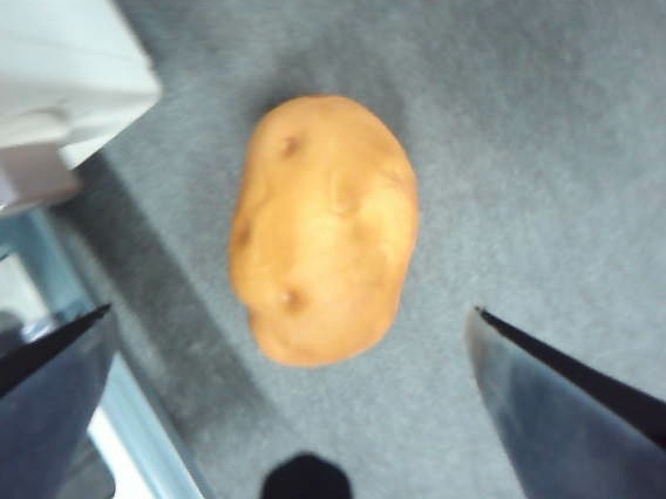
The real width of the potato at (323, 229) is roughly 6.1 cm.
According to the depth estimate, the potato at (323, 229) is 16.3 cm from the camera.
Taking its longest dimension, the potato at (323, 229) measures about 9.2 cm.
